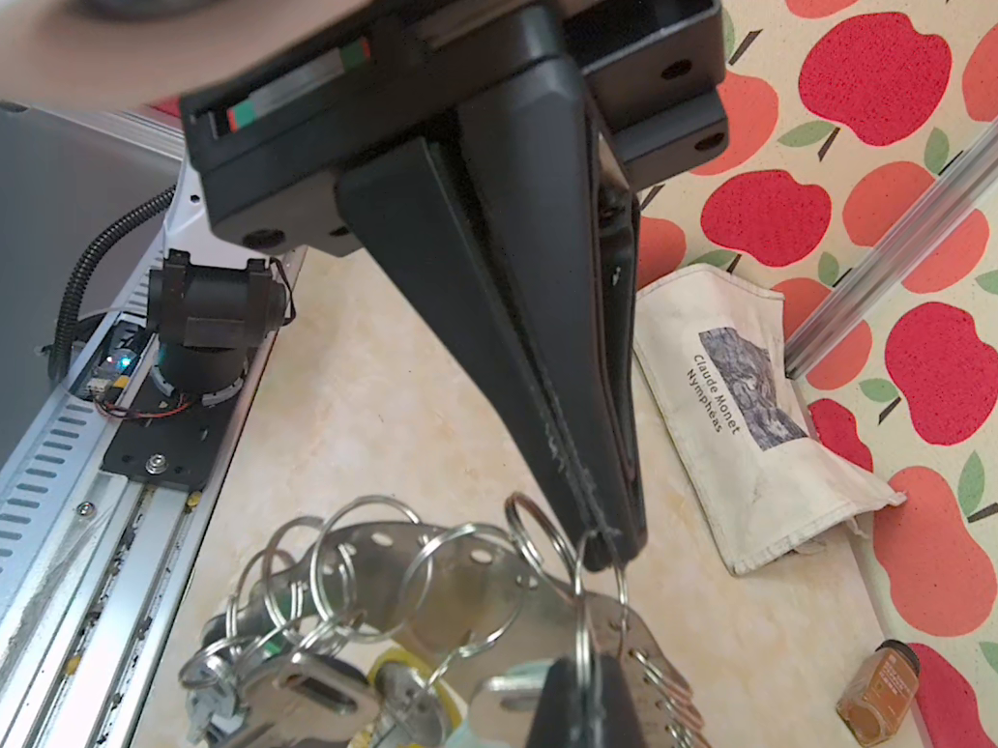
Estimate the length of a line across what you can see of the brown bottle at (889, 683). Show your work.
True size ~ 10.5 cm
Endpoints: (855, 735), (911, 651)
Size in the image = sqrt((911 - 855)**2 + (735 - 651)**2) = 101 px
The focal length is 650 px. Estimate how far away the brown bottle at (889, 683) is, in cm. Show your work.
Distance = focal length * true size / size in the image = 650 * 10.5 / 101 = 67.6 cm
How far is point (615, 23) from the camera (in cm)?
12.8
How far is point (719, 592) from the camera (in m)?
0.67
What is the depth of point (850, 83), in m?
0.76
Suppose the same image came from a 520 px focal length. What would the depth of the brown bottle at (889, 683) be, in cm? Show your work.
Distance = focal length * true size / size in the image = 520 * 10.5 / 101 = 54.1 cm
